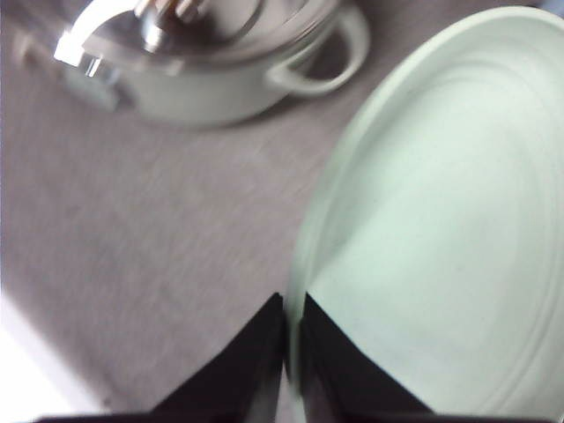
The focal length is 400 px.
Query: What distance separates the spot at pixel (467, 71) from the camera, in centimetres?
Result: 14.4 centimetres
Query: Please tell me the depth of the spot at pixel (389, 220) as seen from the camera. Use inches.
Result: 5.9 inches
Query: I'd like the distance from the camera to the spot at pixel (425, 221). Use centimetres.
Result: 15.8 centimetres
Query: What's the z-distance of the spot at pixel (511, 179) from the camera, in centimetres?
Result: 17.3 centimetres
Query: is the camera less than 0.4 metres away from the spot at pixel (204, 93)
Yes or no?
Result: yes
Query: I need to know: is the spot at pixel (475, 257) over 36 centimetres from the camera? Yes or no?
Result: no
